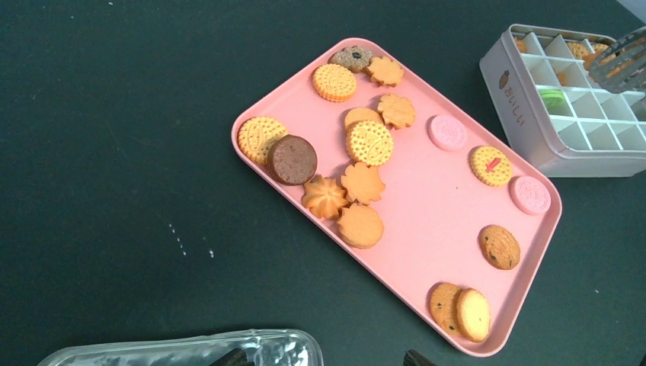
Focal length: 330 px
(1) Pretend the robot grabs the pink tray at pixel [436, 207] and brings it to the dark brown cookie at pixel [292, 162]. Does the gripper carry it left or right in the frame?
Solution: Left
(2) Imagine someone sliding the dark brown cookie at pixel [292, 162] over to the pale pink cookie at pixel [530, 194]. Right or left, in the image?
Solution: Right
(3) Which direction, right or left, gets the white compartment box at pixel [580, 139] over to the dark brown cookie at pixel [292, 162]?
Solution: Left
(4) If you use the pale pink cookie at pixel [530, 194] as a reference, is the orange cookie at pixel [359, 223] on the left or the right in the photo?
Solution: Left
